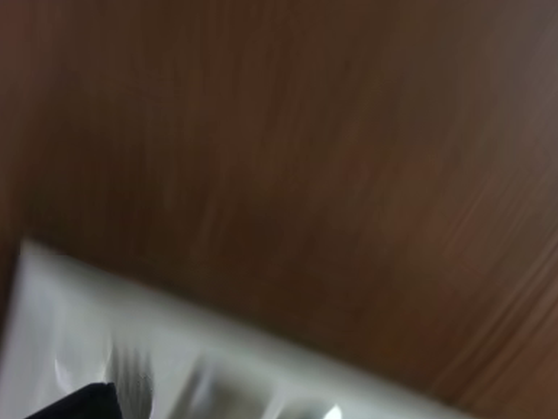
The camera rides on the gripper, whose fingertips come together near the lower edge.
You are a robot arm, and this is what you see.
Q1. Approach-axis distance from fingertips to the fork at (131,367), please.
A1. 14.1 centimeters

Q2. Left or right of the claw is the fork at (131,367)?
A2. left

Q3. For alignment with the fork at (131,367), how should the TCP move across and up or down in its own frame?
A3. 12.2 centimeters to the left, 11.0 centimeters down

